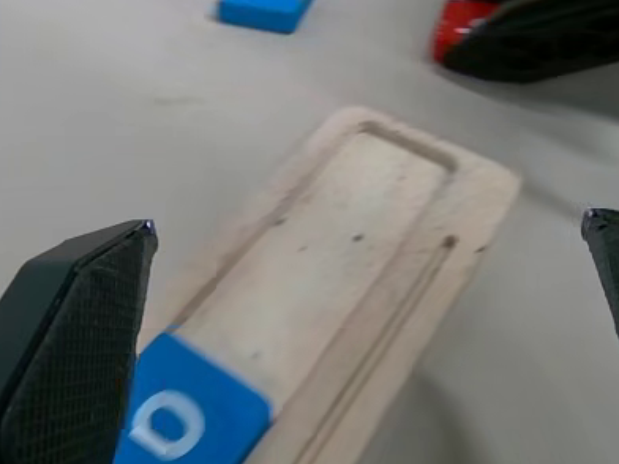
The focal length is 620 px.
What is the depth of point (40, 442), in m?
0.062
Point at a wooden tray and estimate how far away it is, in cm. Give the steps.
Pixel: (319, 297)
Opposite edges: (179, 278), (387, 406)
Span in pixels = √((387 - 179)² + (406 - 278)²) = 244 px
Actual span ≈ 6.0 cm
Distance from the camera = focal length · actual span / span in pixels = 620 · 6.0 / 244 = 15.2 cm
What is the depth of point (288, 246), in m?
0.165
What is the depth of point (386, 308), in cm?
15.0
